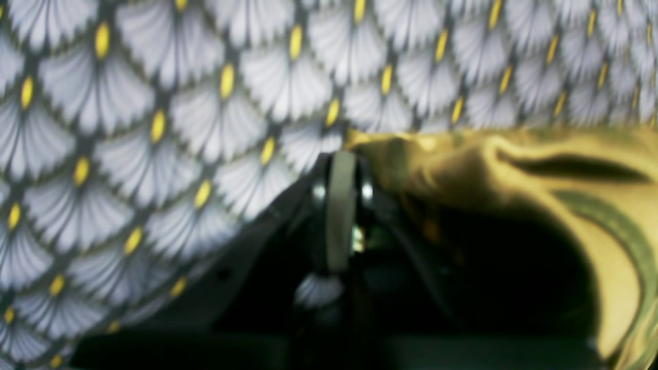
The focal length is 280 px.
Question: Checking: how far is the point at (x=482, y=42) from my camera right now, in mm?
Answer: ~118 mm

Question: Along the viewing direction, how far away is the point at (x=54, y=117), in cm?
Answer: ~8.3 cm

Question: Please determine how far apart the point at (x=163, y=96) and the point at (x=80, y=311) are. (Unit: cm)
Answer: ~8.3 cm

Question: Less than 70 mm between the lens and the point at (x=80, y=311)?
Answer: No

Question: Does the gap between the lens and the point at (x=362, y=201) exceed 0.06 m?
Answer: Yes

